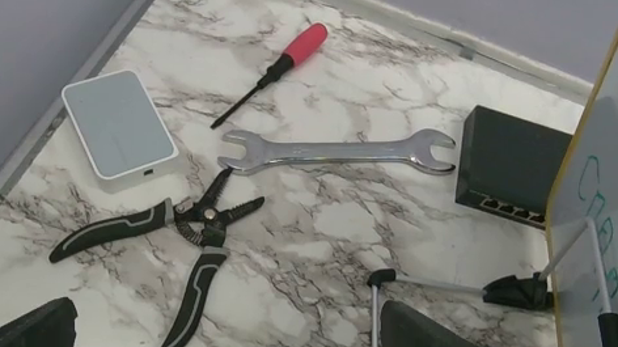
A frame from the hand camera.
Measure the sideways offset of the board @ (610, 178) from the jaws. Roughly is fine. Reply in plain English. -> The sideways correction needed to align the end effector with the board @ (610, 178) is 9in right.
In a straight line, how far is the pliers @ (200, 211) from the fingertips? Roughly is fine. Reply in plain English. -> Straight-line range from the fingertips to the pliers @ (200, 211): 11in.
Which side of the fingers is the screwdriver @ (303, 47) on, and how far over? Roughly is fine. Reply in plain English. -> With respect to the gripper tips, the lateral displacement of the screwdriver @ (303, 47) is 2in right.
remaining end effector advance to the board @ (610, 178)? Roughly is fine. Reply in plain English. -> In the pointing direction, the distance still to close between the jaws and the board @ (610, 178) is 6in.
